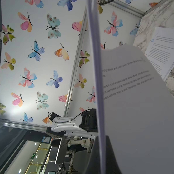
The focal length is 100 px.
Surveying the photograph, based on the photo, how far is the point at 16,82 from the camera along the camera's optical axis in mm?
851

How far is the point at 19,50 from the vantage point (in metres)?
0.799

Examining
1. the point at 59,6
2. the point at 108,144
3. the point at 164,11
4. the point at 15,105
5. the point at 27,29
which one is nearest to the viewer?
the point at 108,144

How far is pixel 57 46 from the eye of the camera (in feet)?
2.567

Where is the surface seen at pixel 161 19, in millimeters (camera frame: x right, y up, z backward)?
(374, 314, -439)

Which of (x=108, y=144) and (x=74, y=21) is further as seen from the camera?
(x=74, y=21)

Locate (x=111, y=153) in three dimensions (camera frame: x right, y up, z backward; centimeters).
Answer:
(1.9, -4.5, -7.0)

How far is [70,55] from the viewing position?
79.7 cm

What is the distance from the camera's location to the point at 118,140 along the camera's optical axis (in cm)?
10.2

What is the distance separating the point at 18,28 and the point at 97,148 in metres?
0.942

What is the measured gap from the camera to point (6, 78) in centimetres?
84.3

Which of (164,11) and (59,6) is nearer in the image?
(164,11)

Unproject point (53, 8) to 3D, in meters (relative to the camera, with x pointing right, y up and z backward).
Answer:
(-0.227, 0.505, -0.706)

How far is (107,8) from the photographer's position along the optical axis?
2.257 ft

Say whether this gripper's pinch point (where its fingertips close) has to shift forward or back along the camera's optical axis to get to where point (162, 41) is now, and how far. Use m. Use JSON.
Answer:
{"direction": "forward", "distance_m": 0.309}

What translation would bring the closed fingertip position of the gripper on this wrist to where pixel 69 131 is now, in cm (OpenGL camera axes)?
(-10.3, -16.6, -42.9)

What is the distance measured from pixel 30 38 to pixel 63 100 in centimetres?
50.3

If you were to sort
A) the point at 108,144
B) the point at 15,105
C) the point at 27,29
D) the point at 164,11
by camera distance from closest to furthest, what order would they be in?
the point at 108,144 → the point at 164,11 → the point at 27,29 → the point at 15,105

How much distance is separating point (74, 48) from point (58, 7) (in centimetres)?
26.2

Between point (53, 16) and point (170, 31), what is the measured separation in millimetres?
725

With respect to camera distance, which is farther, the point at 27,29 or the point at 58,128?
the point at 27,29

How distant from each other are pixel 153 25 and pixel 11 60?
3.277 feet

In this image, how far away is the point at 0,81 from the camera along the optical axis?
84.6 cm

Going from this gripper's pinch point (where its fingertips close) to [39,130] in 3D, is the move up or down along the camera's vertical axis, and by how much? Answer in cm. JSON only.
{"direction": "down", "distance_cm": 29.9}

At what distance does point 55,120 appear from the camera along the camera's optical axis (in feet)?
1.610

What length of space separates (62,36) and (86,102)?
1.767ft

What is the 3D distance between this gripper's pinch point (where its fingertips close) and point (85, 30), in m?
0.778
